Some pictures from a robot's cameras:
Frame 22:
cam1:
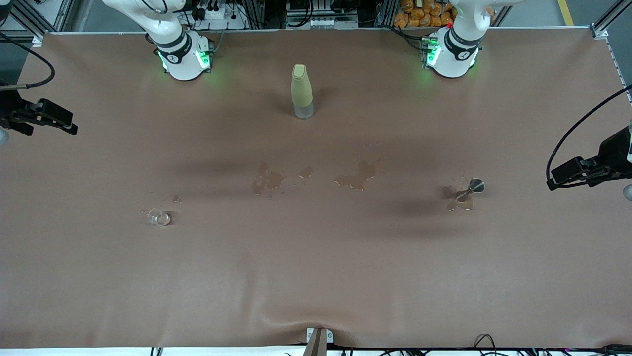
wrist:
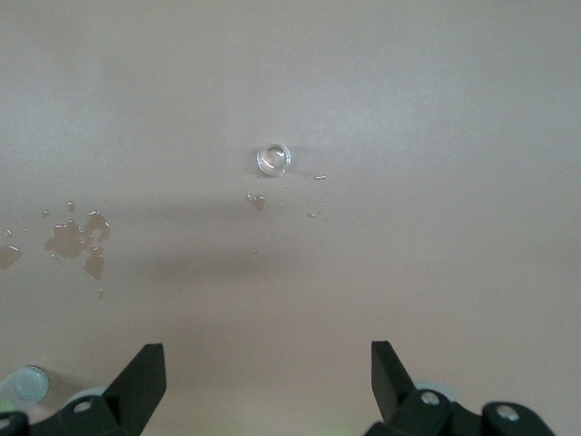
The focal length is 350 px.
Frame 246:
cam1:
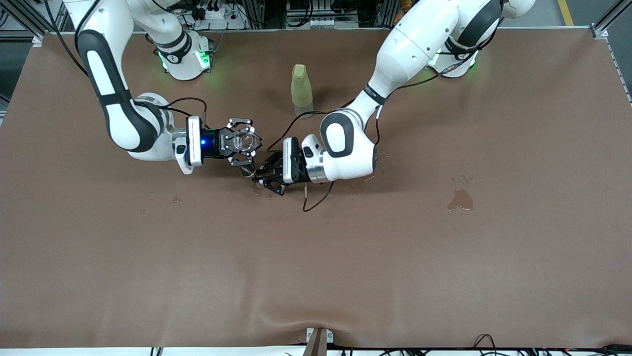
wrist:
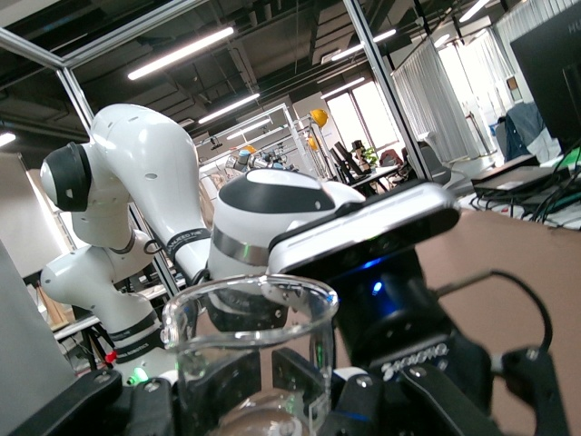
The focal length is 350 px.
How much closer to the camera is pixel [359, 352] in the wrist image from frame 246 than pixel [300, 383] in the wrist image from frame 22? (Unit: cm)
46.8 cm
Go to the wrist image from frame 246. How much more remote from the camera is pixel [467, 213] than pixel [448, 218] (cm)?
99.4 cm
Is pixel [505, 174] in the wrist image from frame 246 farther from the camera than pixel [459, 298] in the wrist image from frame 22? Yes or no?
yes
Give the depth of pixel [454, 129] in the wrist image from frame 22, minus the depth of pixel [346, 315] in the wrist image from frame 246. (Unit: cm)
38.0 cm
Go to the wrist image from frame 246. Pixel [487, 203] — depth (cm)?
115.2 cm
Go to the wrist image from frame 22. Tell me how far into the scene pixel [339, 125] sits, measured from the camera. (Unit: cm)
58.8 cm
